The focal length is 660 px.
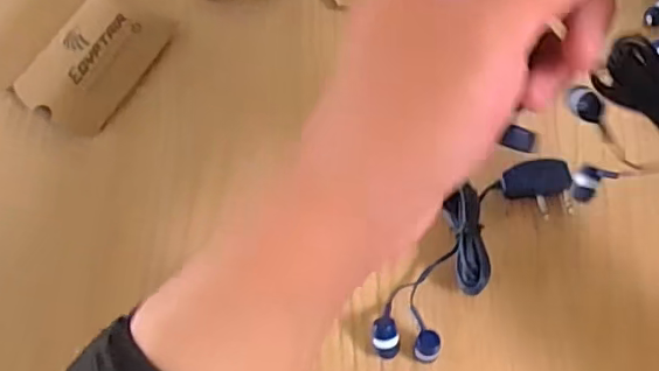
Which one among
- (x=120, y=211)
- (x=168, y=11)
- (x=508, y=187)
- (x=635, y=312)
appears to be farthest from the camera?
(x=168, y=11)

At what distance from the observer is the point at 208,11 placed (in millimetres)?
413

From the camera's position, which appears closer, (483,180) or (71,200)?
(483,180)

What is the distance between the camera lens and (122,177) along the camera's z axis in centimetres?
37.1

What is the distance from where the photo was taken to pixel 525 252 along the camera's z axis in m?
0.315

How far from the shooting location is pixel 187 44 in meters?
0.403

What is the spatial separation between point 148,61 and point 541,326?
26.5 cm

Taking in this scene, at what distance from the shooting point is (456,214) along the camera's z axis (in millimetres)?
311

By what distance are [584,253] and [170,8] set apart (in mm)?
277

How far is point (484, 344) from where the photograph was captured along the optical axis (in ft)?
0.978

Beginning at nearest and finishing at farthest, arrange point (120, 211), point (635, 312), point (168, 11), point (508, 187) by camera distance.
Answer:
1. point (635, 312)
2. point (508, 187)
3. point (120, 211)
4. point (168, 11)

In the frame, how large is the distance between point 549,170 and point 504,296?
68 millimetres

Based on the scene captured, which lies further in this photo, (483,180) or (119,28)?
(119,28)

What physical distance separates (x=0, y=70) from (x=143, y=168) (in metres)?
0.109

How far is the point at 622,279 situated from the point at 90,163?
28.3 cm

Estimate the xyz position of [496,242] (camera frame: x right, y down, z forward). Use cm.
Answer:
(8.3, 2.8, 32.0)

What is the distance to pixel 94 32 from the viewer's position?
0.400 meters

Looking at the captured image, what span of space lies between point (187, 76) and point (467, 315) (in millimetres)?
211

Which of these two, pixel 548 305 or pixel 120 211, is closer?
pixel 548 305

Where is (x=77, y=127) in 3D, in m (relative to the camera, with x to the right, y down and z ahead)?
(-0.136, -0.031, 0.384)

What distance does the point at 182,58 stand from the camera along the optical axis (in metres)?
0.401

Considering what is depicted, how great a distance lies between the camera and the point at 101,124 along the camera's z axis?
15.21 inches

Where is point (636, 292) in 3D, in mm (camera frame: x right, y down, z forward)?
(145, 51, 296)
